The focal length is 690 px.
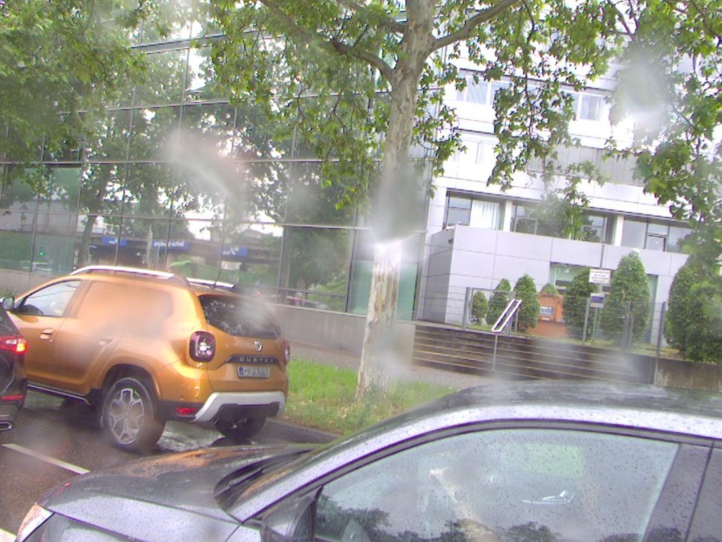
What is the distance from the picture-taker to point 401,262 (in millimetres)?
10037

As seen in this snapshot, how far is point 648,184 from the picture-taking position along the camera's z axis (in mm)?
8671

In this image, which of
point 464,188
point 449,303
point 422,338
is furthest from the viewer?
point 464,188

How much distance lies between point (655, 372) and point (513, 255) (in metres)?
22.2

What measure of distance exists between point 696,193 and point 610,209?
3853cm

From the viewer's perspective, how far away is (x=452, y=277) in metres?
37.8

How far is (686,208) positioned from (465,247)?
92.9ft

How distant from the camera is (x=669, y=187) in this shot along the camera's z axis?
28.5 ft

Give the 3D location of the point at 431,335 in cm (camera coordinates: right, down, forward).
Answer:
(207, 183, 2029)

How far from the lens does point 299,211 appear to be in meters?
29.0

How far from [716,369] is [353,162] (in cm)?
969

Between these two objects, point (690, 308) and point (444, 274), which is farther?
point (444, 274)

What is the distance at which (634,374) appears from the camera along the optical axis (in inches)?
670

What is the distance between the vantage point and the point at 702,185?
8.78 meters

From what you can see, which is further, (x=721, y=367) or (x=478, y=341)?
(x=478, y=341)

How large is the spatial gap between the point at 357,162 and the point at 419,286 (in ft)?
25.6

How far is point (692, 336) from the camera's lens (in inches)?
639

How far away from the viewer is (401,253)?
10.0 m

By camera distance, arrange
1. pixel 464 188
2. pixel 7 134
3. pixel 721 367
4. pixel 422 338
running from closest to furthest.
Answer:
pixel 721 367, pixel 7 134, pixel 422 338, pixel 464 188

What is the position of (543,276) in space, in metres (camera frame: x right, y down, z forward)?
(10.02, 0.34, 38.38)

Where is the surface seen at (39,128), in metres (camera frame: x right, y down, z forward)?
(-7.98, -3.40, 17.10)

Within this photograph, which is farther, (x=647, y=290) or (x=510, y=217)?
(x=510, y=217)

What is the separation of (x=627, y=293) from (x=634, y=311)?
1.74ft
